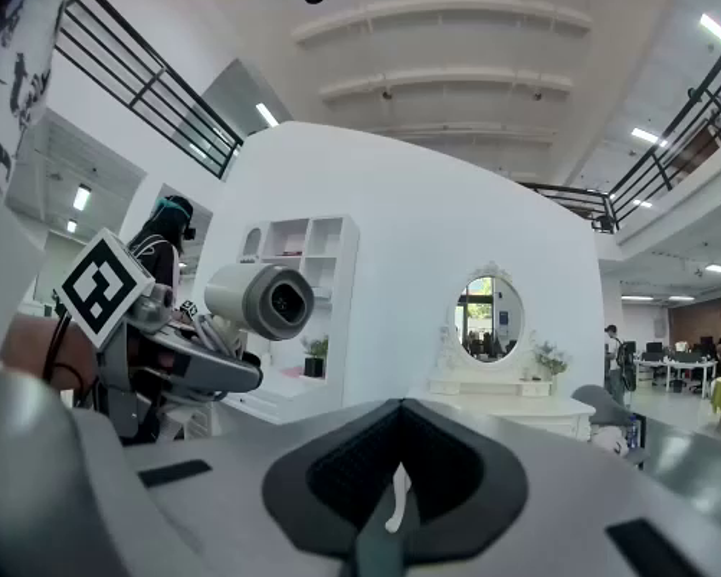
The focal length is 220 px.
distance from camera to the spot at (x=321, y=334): 1.54 meters.
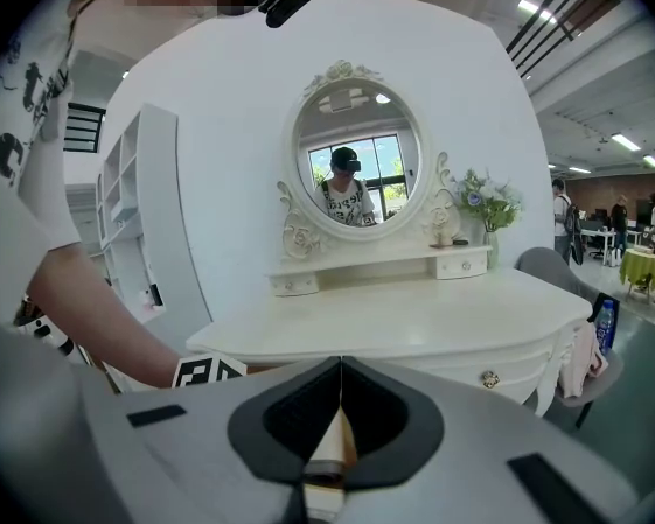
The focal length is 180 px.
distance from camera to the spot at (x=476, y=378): 0.22 meters.
